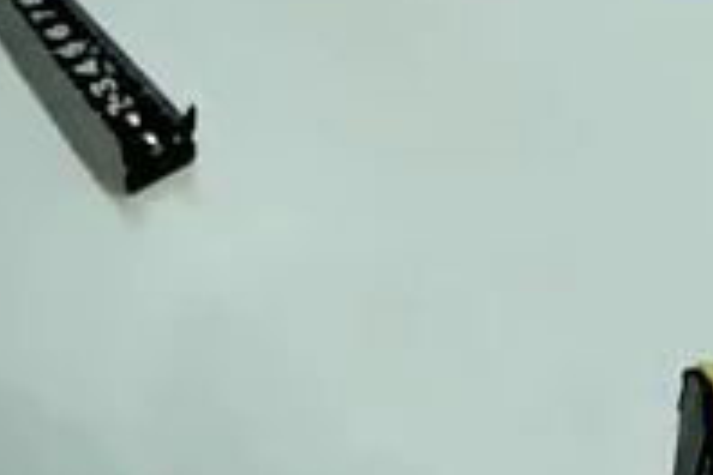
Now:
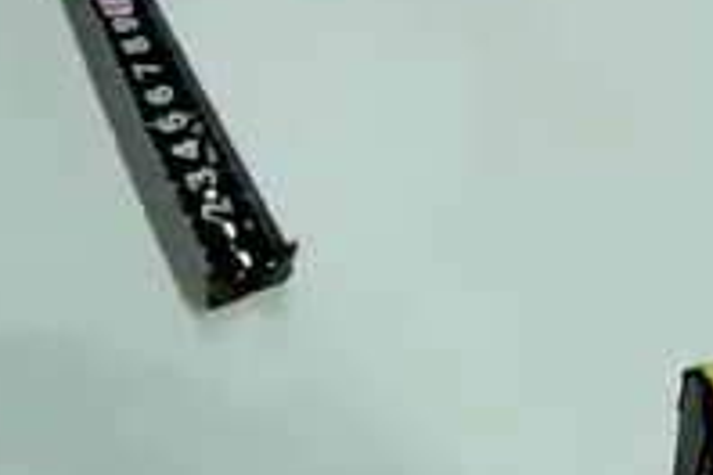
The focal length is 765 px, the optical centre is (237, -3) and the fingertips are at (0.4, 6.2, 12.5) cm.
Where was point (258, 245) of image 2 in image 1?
[163, 127]
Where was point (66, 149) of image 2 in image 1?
out of view
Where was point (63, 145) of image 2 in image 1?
out of view
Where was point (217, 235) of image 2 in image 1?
[128, 132]
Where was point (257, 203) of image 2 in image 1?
[158, 96]
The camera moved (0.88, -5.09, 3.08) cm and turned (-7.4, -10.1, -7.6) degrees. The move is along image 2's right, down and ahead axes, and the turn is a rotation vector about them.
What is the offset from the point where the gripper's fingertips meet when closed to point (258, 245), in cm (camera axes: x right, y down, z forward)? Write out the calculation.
Match in image 1: (163, 127)
Lens distortion: small
With the camera's turn undone = (163, 127) rotated by (7.4, 10.1, 7.6) degrees = (288, 25)
Disparity in y = 25 - 245 = -220 px
Pixels from centre = 25 - (-3) = 28 px
Depth = (focal length * move down - pixels from centre * move ahead) / disparity = (765 * (-5.09) - 28 * 3.08) / (-220) = (-3893.85 - 86.24) / (-220) = -3980.09 / (-220) = 18.1 cm
Right of the camera ~ 0.5 cm
Down from the camera ~ 6.1 cm
From the fingertips = (right, down, depth) - fingertips = (0.5, 6.1, 18.1) - (0.4, 6.2, 12.5) = (0.1, -0.1, 5.6) cm
Between the fingers? no
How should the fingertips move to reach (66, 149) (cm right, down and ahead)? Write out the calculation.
Match in image 1: out of view, so can't triangulate
Depth ~ 21.2 cm
Right of the camera ~ -4.9 cm
Down from the camera ~ 4.3 cm
From the fingertips = (right, down, depth) - fingertips = (-4.9, 4.3, 21.2) - (0.4, 6.2, 12.5) = (-5.3, -1.9, 8.7) cm
Between the fingers? no
